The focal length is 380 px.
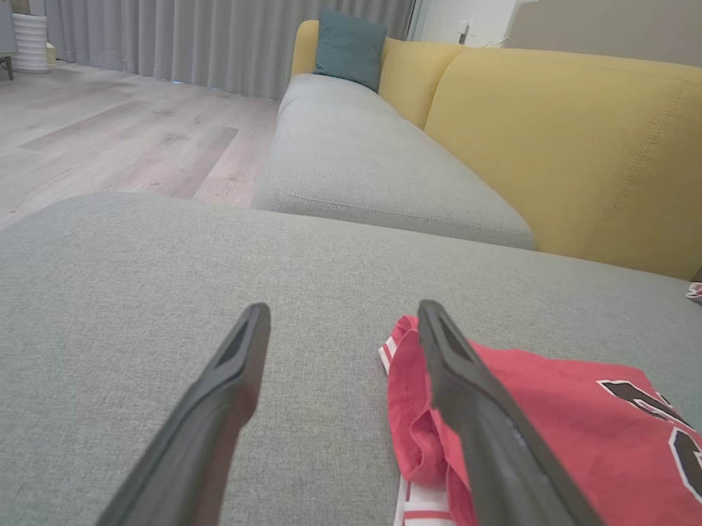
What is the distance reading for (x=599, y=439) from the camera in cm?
20.5

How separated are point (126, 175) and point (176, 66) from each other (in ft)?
8.285

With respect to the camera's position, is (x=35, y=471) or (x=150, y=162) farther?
(x=150, y=162)

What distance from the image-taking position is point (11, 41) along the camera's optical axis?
2251mm

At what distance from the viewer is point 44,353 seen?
0.222 metres

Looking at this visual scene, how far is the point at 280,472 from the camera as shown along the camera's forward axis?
19.3cm

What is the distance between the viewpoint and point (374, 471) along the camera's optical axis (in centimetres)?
20.4

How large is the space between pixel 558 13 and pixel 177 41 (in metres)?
3.104

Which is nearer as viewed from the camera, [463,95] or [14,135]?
[463,95]

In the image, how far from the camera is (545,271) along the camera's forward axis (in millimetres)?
468

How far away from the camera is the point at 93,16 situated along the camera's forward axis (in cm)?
308.4

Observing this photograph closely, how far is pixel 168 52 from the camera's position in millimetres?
3281

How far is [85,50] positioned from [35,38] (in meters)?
0.762

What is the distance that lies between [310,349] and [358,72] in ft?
8.867

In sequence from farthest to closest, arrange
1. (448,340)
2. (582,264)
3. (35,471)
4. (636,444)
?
(582,264)
(636,444)
(35,471)
(448,340)

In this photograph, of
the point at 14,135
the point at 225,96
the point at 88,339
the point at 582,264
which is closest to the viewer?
the point at 88,339

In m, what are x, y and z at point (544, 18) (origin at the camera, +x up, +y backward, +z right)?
(0.954, -1.480, 0.750)

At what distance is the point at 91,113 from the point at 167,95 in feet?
2.909

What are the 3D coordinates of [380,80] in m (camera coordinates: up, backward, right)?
(1.283, -2.682, 0.202)

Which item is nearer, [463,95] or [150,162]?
[463,95]

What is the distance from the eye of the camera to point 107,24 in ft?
10.249

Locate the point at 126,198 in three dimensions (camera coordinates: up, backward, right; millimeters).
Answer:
(79, -450, -274)

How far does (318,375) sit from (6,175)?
60.09 inches
